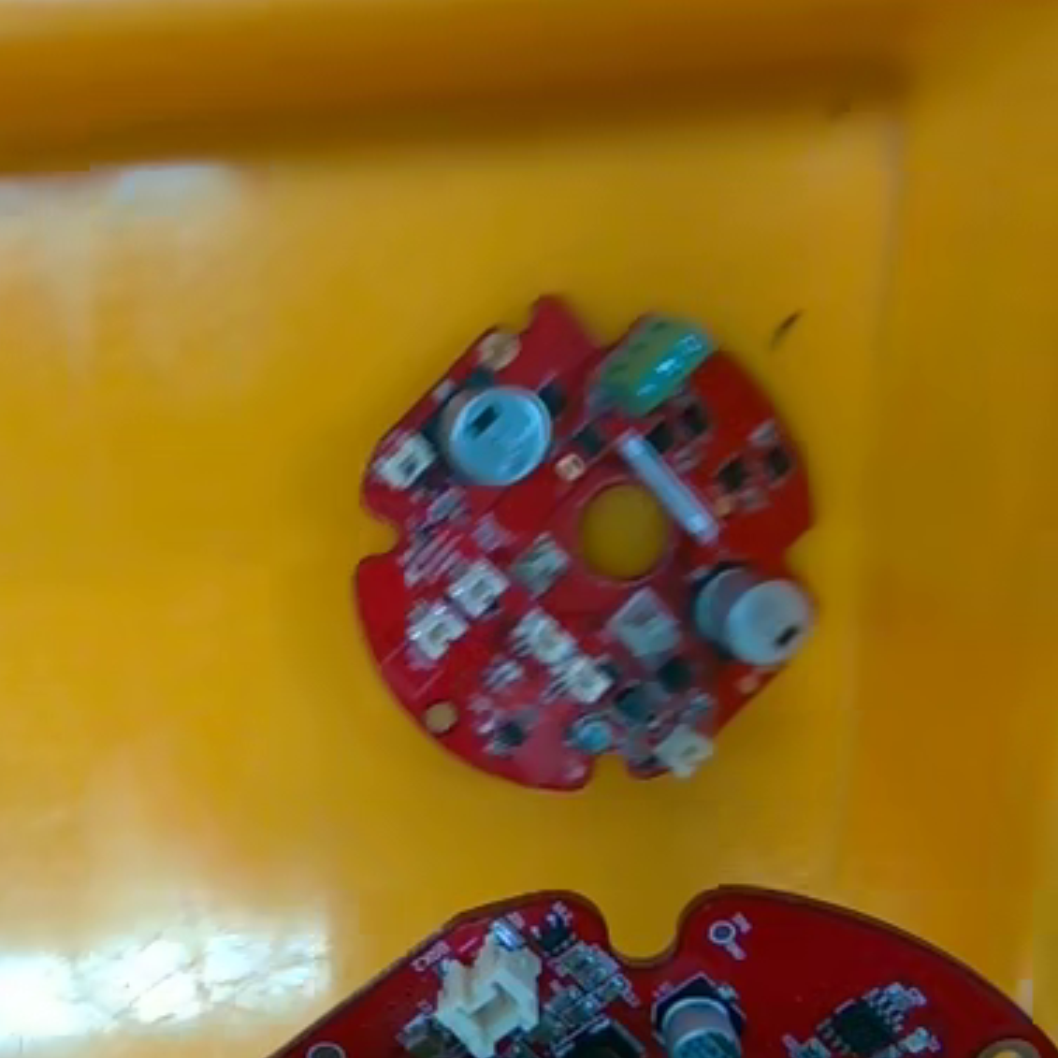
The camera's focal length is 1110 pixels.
How wide must the gripper open to fit around the silver-topped capacitor @ <742, 613>?
15 mm
Would the circuit board @ <489, 613> make it through a 150 mm-wide passage?
[A] No
[B] Yes
[B]
how long is the silver-topped capacitor @ <742, 613> actually, not in the image
[A] 42 mm
[B] 21 mm
[B]
Tell me how far into the scene the circuit board @ <489, 613> sits, measured from the camera.
[A] 30 mm
[B] 57 mm
[C] 208 mm
[D] 109 mm
[C]
From this vantage point, how far off is the yellow plastic bin?
[A] 878 mm
[B] 414 mm
[C] 195 mm
[D] 92 mm
[C]
Tell me how far into the scene the silver-topped capacitor @ <742, 613> sits, measured from the camera.
[A] 202 mm
[B] 45 mm
[C] 95 mm
[D] 21 mm
[A]
